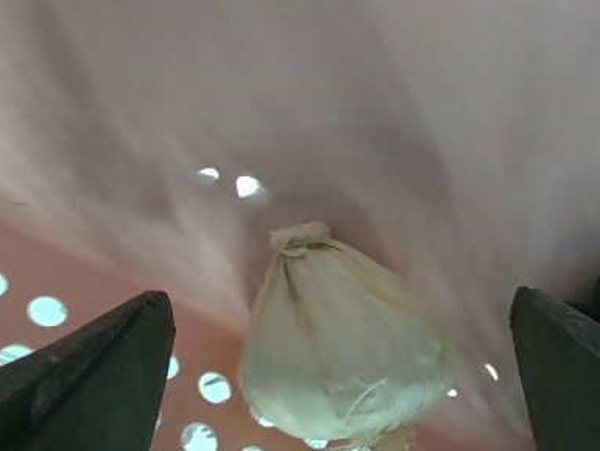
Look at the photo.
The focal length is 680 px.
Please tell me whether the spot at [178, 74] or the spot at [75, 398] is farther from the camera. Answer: I think the spot at [178, 74].
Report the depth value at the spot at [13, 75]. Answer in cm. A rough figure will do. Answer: I'd estimate 15 centimeters.
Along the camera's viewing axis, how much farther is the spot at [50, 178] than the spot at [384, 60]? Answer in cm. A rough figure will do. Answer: The spot at [50, 178] is farther by 3 centimeters.
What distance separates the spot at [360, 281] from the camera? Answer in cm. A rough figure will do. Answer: The depth is 15 centimeters.
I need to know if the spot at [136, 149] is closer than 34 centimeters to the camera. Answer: Yep
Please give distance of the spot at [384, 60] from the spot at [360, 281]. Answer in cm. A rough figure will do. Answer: About 5 centimeters apart.
